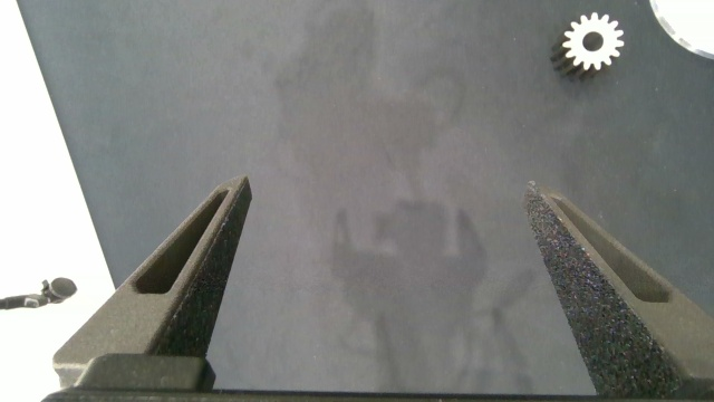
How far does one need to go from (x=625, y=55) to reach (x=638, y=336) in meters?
0.302

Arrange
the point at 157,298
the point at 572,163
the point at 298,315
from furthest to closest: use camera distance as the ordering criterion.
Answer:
1. the point at 298,315
2. the point at 572,163
3. the point at 157,298

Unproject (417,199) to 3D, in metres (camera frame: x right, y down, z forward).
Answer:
(0.053, -0.001, 0.313)

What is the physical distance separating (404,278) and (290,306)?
0.106 meters

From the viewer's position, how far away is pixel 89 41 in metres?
0.345

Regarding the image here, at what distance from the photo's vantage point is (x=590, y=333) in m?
0.088

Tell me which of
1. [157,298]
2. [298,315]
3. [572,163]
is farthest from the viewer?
[298,315]

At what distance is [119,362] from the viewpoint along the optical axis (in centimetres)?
6.0

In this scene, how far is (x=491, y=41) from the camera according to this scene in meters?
0.299

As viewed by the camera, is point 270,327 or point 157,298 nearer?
point 157,298

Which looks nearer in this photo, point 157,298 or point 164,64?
point 157,298

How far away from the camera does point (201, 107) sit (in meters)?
0.333

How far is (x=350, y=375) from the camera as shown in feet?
1.062

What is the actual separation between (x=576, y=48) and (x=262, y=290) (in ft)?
1.065

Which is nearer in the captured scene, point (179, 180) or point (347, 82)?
point (347, 82)

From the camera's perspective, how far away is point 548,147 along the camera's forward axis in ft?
0.971

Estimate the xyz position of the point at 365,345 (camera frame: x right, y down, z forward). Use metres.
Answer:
(0.008, 0.129, 0.322)

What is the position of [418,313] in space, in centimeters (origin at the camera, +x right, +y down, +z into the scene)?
(5.4, 9.8, 31.5)

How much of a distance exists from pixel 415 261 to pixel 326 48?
20.3 centimetres

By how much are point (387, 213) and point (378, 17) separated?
0.170 metres

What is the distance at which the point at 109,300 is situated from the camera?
73 mm

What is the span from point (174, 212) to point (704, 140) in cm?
45.0

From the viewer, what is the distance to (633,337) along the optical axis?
7.3 cm
